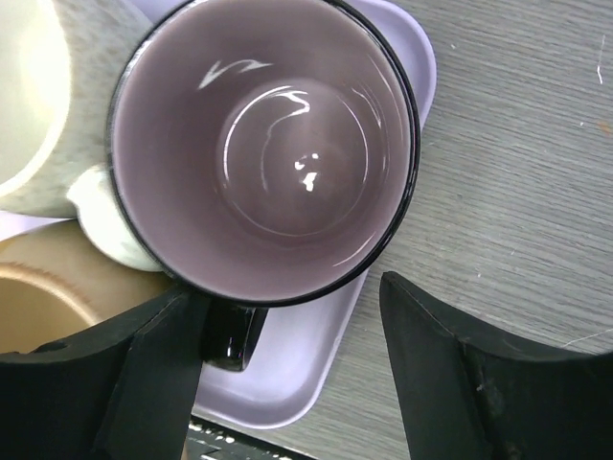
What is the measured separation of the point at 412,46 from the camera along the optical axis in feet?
0.55

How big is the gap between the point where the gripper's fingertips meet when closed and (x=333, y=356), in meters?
0.07

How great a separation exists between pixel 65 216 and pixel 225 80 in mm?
79

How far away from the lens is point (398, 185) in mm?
102

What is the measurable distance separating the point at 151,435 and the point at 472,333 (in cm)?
7.8

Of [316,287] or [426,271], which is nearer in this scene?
[316,287]

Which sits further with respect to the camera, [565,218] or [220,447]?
[220,447]

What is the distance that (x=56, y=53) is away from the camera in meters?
0.10

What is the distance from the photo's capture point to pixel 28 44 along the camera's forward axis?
155 mm

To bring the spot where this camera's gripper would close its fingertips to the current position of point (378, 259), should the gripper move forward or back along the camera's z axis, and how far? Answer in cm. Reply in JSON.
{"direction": "forward", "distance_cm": 4.4}

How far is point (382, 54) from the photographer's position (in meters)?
0.10

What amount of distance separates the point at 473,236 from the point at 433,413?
11.8 cm

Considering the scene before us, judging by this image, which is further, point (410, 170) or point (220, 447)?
point (220, 447)

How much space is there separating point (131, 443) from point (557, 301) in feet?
0.65

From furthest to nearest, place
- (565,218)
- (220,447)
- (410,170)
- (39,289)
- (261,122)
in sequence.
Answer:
(220,447)
(565,218)
(261,122)
(39,289)
(410,170)

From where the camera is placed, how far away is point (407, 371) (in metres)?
0.11

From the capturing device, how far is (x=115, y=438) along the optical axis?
0.238 feet

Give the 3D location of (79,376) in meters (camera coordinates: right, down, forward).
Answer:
(-0.036, 0.023, 0.060)

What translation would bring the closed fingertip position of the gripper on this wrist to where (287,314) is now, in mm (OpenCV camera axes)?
(-5, 25, 53)

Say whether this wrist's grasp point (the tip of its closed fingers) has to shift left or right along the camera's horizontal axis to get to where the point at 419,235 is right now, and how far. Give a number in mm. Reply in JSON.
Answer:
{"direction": "right", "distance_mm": 61}

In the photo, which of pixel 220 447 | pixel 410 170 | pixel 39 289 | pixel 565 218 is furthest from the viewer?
pixel 220 447

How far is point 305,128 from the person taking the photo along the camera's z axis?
0.492 feet

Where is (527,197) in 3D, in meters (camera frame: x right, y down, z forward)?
(0.110, -0.018, 0.181)

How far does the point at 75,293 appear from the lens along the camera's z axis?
0.380ft

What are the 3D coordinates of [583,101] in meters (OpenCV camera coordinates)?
(0.130, -0.061, 0.171)

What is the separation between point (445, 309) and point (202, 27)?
103 millimetres

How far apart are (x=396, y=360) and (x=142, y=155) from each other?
104mm
